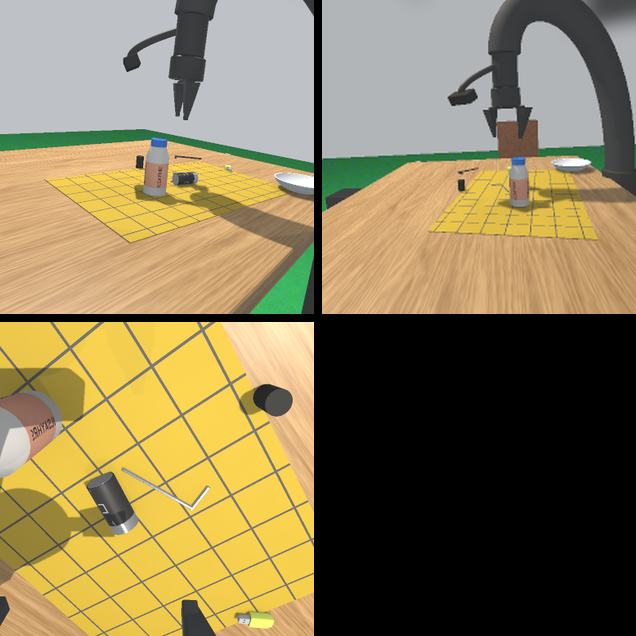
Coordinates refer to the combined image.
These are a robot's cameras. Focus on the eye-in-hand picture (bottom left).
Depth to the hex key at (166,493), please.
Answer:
25 cm
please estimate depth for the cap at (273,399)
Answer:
19 cm
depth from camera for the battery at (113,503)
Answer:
23 cm
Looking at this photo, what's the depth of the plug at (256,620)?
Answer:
31 cm
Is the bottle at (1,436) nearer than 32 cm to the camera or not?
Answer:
yep
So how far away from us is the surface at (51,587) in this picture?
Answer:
31 cm
